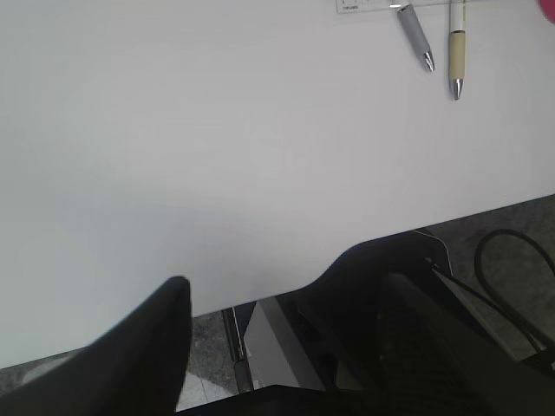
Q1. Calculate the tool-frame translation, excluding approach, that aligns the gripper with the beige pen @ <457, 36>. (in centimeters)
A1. 14.2 cm right, 6.7 cm up.

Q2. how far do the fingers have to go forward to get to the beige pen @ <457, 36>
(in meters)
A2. 0.273 m.

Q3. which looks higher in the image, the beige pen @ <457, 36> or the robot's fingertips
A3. The beige pen @ <457, 36>.

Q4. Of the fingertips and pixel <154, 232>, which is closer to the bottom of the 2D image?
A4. The fingertips.

